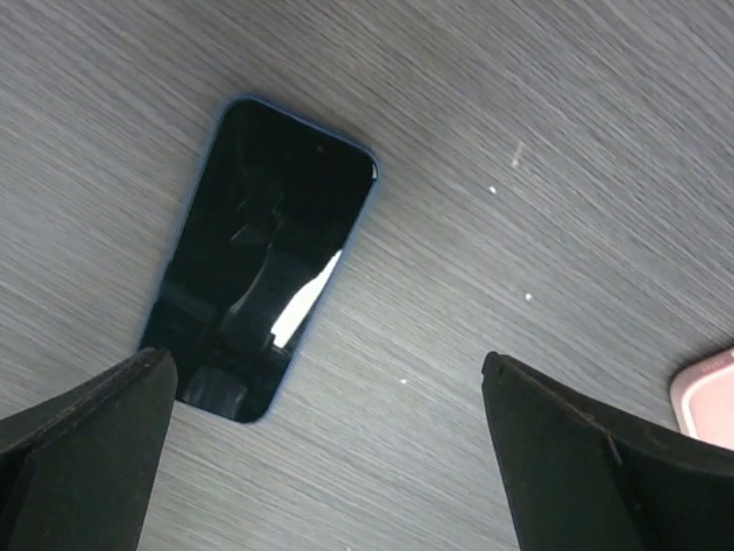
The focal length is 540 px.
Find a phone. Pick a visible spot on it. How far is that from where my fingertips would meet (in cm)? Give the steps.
Where the fingertips would meet: at (327, 363), depth ≈ 14.9 cm
Phone: at (281, 188), depth ≈ 22.6 cm
Forward = object depth - fingertip depth = 22.6 - 14.9 = 7.7 cm
Right of the fingertips ≈ -2.1 cm
Down from the fingertips ≈ -6.4 cm
Total distance = sqrt(forward^2 + right^2 + down^2) = sqrt(7.7^2 + (-2.1)^2 + (-6.4)^2) = 10.2 cm
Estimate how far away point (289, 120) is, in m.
0.217
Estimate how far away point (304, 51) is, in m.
0.211
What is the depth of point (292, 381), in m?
0.266
